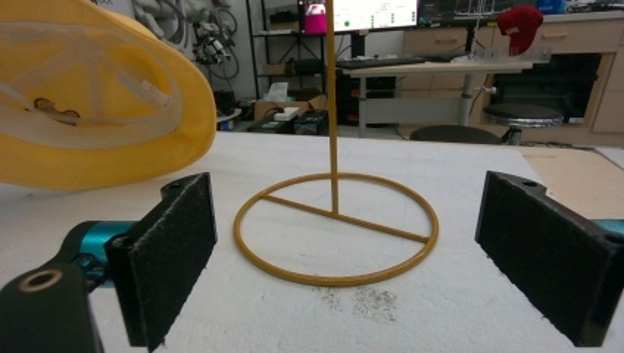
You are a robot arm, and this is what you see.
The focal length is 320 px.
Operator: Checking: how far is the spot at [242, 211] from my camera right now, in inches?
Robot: Approximately 10.6 in.
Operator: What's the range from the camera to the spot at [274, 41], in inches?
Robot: 130.4 in or so.
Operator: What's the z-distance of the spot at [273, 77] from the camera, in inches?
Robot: Maybe 124.3 in.
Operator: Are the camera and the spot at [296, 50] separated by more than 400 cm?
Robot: no
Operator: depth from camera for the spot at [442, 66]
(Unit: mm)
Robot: Around 1345 mm.
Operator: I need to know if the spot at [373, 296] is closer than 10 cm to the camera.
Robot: no
